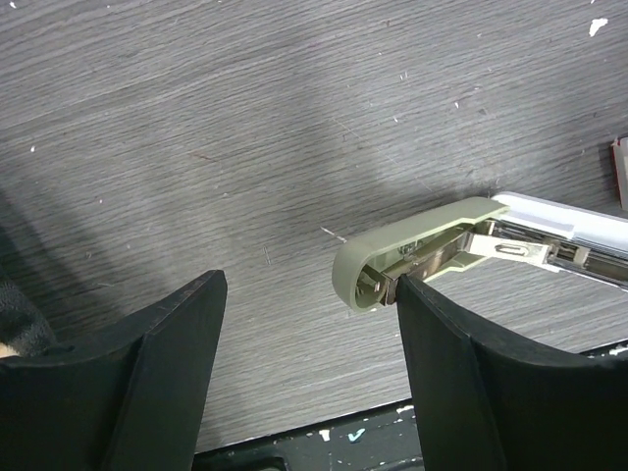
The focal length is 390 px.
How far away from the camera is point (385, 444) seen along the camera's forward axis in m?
0.259

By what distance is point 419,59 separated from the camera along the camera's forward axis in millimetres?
206

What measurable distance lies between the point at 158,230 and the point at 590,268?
8.88 inches

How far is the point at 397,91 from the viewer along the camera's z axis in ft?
0.689

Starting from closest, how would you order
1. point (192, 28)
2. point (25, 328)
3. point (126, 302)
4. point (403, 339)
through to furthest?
point (403, 339)
point (25, 328)
point (192, 28)
point (126, 302)

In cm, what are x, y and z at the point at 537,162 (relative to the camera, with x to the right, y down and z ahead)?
(12.8, -4.3, 21.9)

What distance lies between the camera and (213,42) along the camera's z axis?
20.3 cm

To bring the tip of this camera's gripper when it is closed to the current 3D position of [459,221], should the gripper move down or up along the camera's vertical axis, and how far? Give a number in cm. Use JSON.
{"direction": "up", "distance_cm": 2.4}

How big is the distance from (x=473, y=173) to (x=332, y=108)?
8.9 cm

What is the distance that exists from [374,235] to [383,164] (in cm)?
7.5

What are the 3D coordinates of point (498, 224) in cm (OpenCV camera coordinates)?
(9.1, -0.6, 18.9)

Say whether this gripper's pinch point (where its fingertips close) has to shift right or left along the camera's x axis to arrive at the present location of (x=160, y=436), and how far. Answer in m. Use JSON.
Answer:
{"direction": "left", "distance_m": 0.032}

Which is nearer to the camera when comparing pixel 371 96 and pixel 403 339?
pixel 403 339

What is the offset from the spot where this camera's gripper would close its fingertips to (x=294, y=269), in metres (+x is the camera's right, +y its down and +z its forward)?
(-0.009, 0.002, 0.082)

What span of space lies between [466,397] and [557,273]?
0.197 m

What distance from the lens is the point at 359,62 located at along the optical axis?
206mm

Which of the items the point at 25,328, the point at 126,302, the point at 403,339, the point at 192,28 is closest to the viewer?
the point at 403,339

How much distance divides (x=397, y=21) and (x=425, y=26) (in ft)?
0.049

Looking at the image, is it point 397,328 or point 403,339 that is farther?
point 397,328

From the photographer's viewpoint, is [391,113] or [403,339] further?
[391,113]

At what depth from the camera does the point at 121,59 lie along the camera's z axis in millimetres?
204

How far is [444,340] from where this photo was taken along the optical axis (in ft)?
0.299

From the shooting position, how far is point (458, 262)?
0.598 feet

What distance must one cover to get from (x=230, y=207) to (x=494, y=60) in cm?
16.7

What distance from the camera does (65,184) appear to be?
219 mm

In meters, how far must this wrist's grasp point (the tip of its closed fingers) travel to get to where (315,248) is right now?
0.080

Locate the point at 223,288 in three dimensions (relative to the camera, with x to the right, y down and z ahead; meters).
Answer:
(-0.033, 0.019, 0.139)
